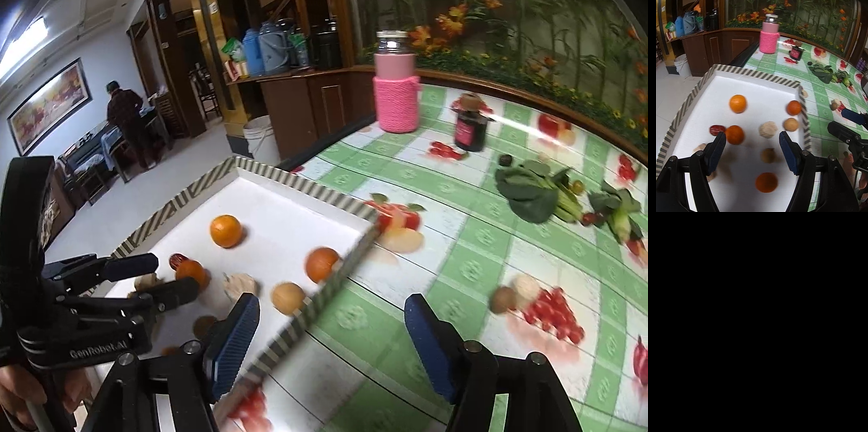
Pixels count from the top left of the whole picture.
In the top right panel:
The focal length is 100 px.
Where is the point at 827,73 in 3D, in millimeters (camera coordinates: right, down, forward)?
(276, -133, 336)

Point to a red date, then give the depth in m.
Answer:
[716,130], 0.146 m

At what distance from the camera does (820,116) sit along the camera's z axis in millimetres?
230

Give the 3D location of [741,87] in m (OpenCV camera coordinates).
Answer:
(-0.048, -0.045, 0.235)

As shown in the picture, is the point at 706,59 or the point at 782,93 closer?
the point at 782,93

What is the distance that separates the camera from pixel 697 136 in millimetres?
143

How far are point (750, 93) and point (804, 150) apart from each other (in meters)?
0.178

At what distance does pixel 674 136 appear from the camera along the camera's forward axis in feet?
0.372

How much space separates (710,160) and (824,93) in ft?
1.159

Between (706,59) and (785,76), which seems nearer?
(785,76)

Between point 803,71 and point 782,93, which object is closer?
point 782,93

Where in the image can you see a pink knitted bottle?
(768,39)

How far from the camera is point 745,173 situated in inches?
5.01

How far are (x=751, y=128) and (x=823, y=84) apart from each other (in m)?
0.322

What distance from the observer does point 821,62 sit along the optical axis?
479 mm

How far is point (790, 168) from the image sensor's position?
0.074 meters

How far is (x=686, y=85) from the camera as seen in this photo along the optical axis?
4.023 ft

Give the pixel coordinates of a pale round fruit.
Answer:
(768, 129)

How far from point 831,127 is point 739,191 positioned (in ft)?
0.528

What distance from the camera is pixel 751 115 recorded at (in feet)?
0.637

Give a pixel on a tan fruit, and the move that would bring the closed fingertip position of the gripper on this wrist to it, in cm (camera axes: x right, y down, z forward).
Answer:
[791, 124], offset (6.7, -0.2, 4.8)
